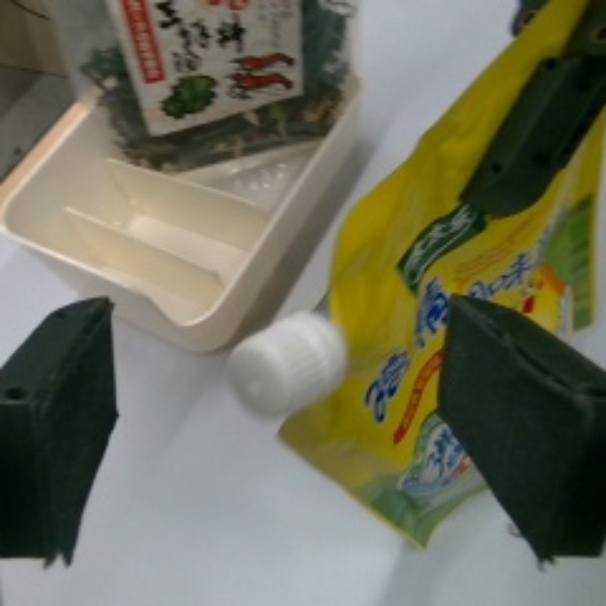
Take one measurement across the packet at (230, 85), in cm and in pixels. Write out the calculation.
Real span ≈ 16.6 cm
Edge pixels: (74, 85), (342, 85)
Span in pixels = 342 - 74 = 268 px
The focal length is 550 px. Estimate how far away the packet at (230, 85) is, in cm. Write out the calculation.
Depth = focal length * real span / span in pixels = 550 * 16.6 / 268 = 34.1 cm
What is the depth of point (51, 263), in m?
0.320
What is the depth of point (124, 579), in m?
0.287
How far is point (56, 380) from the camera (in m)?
0.076
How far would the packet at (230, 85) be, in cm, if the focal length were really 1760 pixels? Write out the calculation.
Depth = focal length * real span / span in pixels = 1760 * 16.6 / 268 = 109.0 cm
